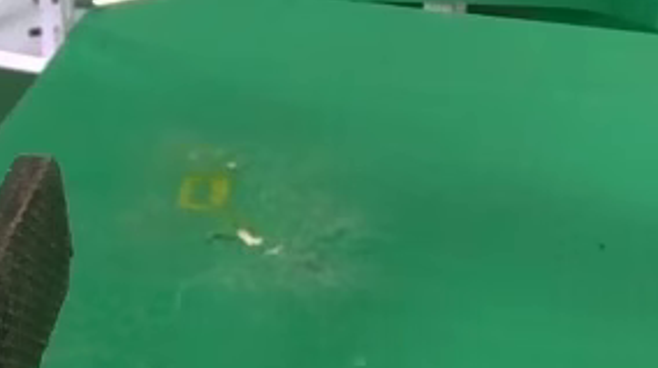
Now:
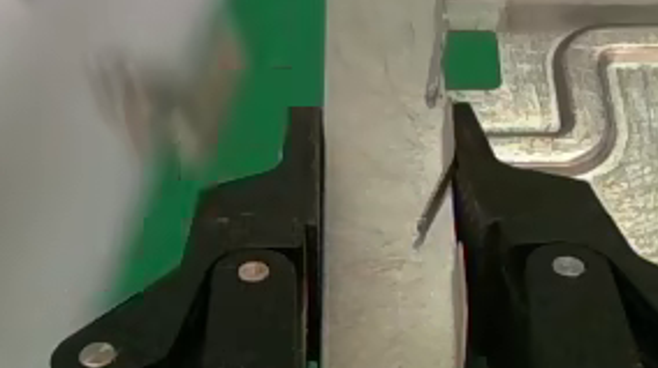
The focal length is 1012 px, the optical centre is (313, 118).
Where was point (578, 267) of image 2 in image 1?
on the gripper
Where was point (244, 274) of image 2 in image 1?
on the gripper
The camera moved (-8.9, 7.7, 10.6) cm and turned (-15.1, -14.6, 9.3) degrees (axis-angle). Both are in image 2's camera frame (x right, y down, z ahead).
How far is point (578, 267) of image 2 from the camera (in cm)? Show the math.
In image 1: it moves with the camera, so can't triangulate
Estimated depth ≈ 11.8 cm
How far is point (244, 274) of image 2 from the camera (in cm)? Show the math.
In image 1: it moves with the camera, so can't triangulate
Estimated depth ≈ 12.0 cm
